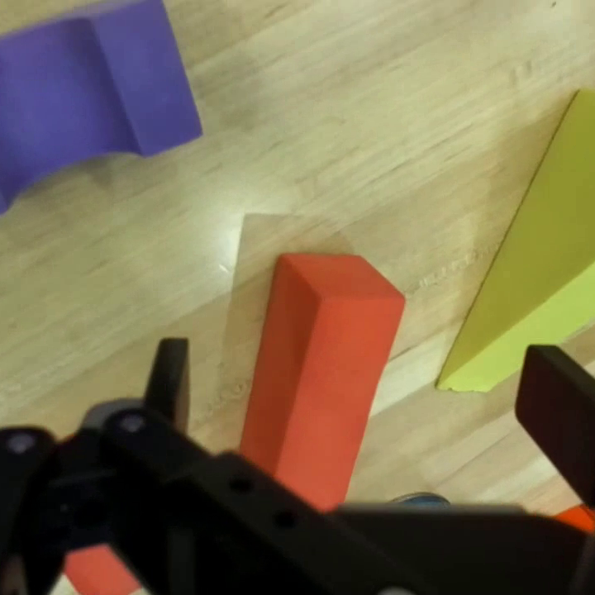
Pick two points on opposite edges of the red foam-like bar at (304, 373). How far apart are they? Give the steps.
Actual size: about 5.0 cm
Edges: (256, 362), (375, 390)
Apparent size = sqrt((375 - 256)^2 + (390 - 362)^2) = 122 px
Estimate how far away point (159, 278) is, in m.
0.225
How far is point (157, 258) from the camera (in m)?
0.222
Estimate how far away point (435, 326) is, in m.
0.286
